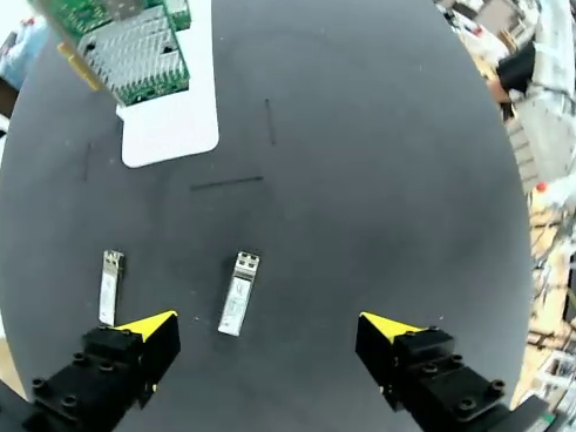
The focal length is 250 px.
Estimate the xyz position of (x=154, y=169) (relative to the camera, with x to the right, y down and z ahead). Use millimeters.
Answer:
(-102, -37, 168)

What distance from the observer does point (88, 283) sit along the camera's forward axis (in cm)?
14.7

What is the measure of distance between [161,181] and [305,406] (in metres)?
0.211

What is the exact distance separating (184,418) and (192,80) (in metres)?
0.290

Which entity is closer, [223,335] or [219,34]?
[223,335]

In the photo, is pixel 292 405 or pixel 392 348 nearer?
pixel 392 348

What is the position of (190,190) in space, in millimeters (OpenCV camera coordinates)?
(-70, -19, 169)

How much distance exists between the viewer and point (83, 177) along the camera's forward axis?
159 mm

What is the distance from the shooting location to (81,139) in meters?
0.163

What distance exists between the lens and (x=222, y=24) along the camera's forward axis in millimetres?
198

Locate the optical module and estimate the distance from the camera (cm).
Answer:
(241,290), 15.8 cm

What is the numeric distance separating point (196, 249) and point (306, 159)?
0.104 m

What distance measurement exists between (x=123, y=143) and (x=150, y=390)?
182mm

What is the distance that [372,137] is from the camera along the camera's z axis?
0.193 m

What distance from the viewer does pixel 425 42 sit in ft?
0.759

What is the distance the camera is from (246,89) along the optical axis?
18.7 cm

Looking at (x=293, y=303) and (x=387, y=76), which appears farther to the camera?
(x=387, y=76)

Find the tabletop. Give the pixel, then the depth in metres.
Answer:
(351, 175), 0.185 metres

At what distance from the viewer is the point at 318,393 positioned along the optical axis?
0.156 metres
